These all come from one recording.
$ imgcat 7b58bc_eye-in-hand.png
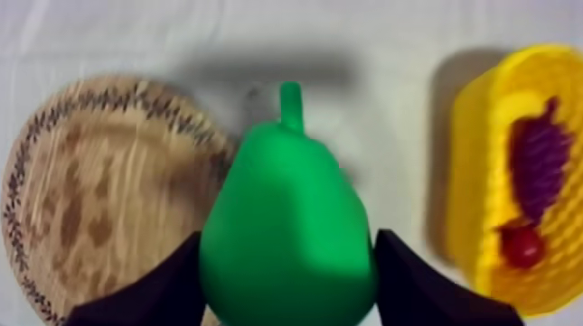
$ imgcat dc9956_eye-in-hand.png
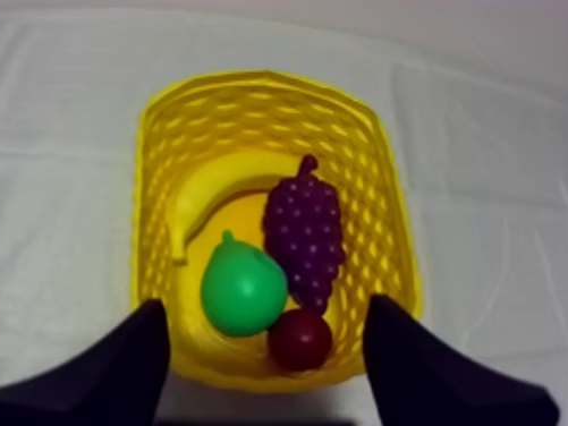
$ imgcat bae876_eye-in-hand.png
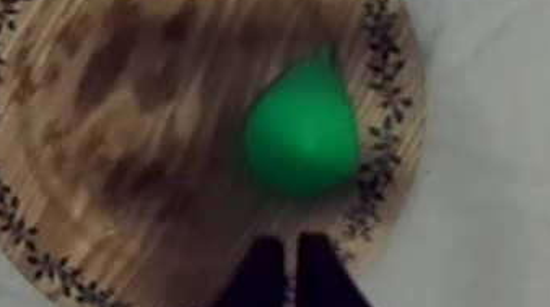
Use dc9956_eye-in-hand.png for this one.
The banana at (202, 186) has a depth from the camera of 33.8 centimeters.
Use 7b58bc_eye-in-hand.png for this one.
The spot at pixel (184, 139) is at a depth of 29.5 centimeters.
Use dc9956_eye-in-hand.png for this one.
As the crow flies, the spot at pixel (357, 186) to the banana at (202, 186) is 12.2 centimeters.
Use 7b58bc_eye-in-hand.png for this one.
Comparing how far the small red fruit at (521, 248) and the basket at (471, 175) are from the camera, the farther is the small red fruit.
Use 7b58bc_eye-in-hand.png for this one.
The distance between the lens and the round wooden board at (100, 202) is 30.3 centimeters.
